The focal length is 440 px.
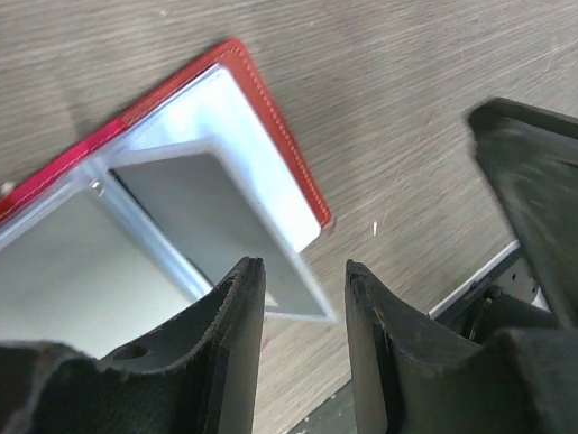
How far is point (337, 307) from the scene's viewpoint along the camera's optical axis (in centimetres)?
26.2

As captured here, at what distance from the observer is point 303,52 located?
202 millimetres

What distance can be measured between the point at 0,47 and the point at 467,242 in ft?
1.017

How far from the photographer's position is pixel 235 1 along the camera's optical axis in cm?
17.7

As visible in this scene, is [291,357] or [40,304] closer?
[40,304]

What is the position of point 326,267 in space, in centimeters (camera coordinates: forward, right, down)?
(24.8, 2.1, 2.8)

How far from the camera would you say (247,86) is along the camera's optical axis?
184mm

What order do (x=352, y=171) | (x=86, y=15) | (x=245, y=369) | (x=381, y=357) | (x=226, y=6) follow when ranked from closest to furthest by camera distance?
(x=381, y=357) < (x=245, y=369) < (x=86, y=15) < (x=226, y=6) < (x=352, y=171)

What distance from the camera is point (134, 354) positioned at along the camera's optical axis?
69mm

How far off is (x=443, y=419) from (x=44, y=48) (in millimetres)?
155

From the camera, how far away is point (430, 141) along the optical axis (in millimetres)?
276

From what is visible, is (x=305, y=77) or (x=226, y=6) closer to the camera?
(x=226, y=6)

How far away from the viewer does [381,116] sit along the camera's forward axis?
24.3 cm

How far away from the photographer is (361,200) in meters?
0.252

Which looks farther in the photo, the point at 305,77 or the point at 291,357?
the point at 291,357

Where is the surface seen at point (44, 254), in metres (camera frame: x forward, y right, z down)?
(0.152, -0.082, 0.012)

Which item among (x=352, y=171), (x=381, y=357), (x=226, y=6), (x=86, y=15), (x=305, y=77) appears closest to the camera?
(x=381, y=357)

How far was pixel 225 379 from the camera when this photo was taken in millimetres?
79

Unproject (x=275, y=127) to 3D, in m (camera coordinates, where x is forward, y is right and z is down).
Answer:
(0.197, -0.006, -0.040)

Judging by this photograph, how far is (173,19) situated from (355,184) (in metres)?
0.126

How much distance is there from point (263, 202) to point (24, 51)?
4.06 inches

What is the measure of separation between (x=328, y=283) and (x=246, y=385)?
0.150m

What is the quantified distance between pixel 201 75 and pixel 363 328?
0.121m
